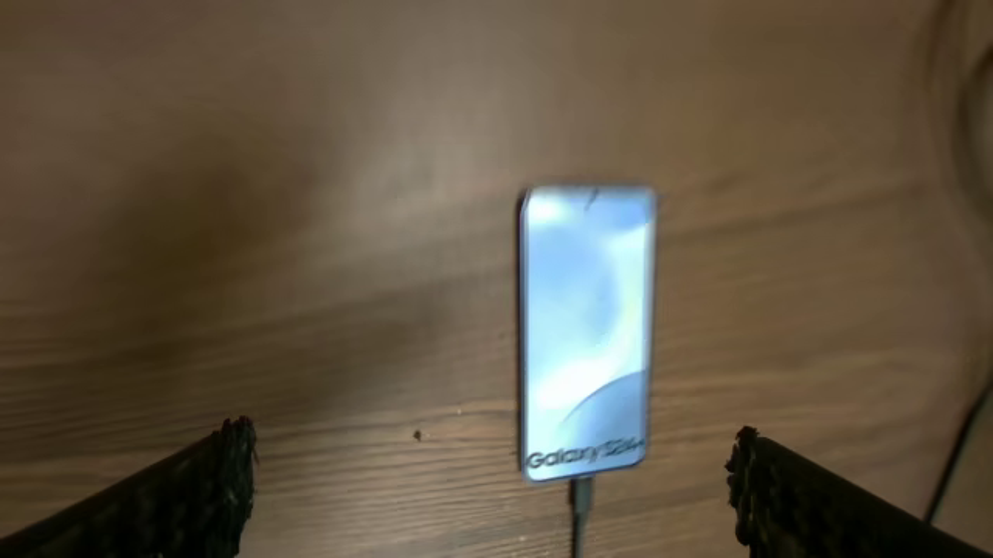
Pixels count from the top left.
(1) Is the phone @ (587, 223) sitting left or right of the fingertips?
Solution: right
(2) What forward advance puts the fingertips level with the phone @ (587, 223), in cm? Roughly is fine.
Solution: 18 cm
